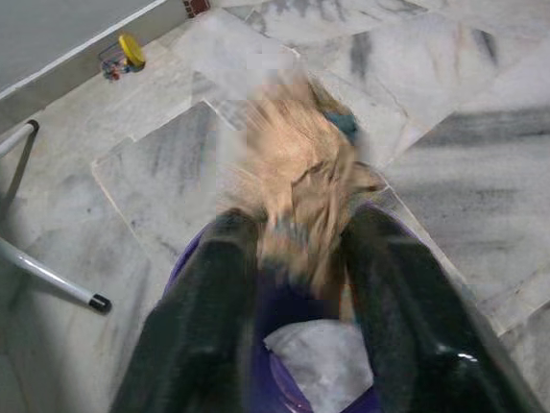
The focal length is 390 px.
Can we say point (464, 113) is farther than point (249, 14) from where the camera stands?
No

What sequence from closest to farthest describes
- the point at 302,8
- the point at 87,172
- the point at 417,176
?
the point at 417,176 < the point at 87,172 < the point at 302,8

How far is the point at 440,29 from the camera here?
97.9 cm

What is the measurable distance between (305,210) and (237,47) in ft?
3.638

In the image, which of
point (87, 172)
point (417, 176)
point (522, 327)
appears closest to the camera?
point (522, 327)

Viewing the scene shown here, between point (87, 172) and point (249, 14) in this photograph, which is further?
point (249, 14)

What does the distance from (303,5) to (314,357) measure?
3.207 ft

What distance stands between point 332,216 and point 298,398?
0.608 meters

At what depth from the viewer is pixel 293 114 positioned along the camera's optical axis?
0.354ft

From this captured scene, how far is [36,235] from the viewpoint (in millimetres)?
917

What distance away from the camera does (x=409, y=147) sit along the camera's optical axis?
0.836m

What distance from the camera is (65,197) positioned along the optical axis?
95.4 centimetres

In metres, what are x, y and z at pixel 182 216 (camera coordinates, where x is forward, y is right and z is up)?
(0.859, -0.204, -0.023)

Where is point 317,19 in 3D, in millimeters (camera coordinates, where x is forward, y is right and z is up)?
(1085, 120, 529)

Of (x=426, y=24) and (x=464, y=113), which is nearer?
(x=464, y=113)

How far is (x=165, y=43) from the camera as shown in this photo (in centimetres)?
117.1

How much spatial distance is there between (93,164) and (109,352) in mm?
479

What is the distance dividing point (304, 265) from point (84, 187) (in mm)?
995

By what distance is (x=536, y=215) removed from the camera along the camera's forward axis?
2.372 ft

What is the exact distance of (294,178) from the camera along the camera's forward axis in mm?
93

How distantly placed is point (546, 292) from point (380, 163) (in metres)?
0.380

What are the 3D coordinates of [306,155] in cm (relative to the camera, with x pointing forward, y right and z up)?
(9.8, 0.8, 1.3)

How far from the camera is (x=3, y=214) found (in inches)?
38.18
